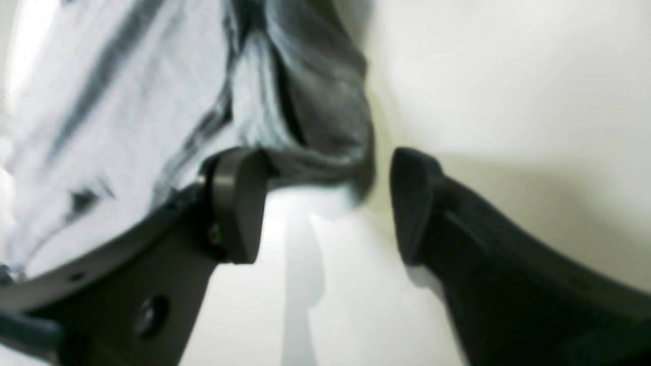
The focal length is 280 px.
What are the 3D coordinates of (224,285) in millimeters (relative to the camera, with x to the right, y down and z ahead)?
(-65, 65, 177)

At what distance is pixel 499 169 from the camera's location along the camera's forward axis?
103 millimetres

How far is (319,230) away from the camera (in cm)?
14.3

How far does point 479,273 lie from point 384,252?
6.3 centimetres

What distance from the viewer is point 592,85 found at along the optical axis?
0.091 meters

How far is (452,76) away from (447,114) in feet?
0.051

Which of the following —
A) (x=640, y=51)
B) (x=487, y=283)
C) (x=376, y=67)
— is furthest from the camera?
(x=376, y=67)

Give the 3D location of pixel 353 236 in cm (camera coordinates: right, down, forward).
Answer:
(1.3, 2.5, 13.3)

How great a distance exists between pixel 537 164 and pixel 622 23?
2.02 inches

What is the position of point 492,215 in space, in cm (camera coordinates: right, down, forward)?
(4.2, 0.8, 7.0)

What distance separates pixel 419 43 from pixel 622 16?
6.5 centimetres

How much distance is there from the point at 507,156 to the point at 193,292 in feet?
0.375

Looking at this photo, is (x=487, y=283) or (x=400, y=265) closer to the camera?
(x=487, y=283)

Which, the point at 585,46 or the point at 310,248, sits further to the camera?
the point at 310,248

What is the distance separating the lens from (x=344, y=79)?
0.121 metres

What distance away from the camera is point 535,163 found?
0.322 ft

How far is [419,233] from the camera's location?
0.267 feet

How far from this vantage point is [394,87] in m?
0.125

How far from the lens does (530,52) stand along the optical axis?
10.0 centimetres

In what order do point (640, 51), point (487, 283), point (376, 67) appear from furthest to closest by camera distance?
point (376, 67)
point (640, 51)
point (487, 283)

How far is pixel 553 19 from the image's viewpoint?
0.097 metres

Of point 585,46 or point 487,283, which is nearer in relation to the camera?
point 487,283
